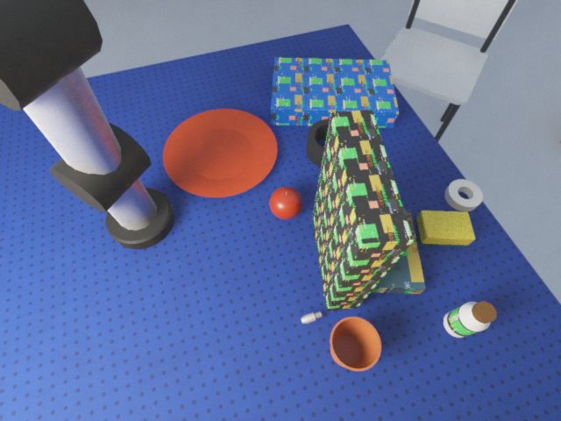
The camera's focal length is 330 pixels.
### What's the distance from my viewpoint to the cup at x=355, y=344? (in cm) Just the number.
56.1

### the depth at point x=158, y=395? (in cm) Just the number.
52.6

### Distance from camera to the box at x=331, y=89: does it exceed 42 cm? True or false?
true

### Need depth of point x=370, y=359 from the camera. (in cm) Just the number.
50.0

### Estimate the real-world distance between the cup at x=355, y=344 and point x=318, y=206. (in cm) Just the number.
24.3

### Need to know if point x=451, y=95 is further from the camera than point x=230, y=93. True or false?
true

